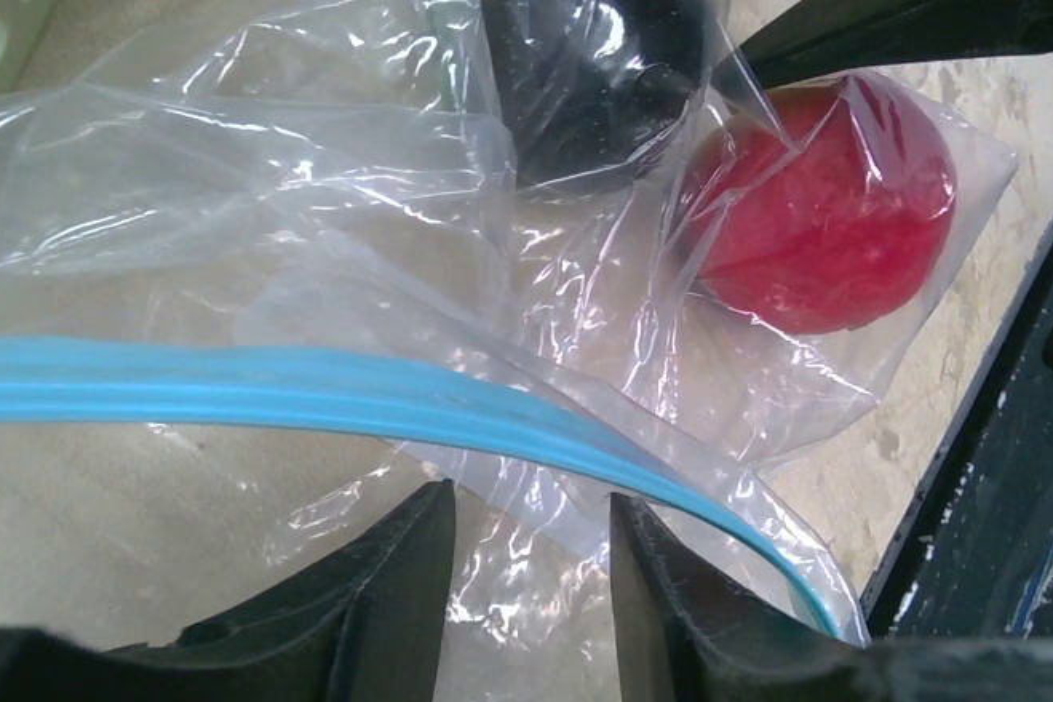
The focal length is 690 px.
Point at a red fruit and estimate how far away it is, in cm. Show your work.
Pixel: (836, 215)
Endpoints: (689, 235), (954, 180)
Size in pixels = sqrt((954 - 689)^2 + (235 - 180)^2) = 271 px
True size: about 6.8 cm
Distance = focal length * true size / size in pixels = 690 * 6.8 / 271 = 17.3 cm
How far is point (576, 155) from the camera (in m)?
0.159
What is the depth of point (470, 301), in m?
0.177
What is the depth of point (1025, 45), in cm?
12.0
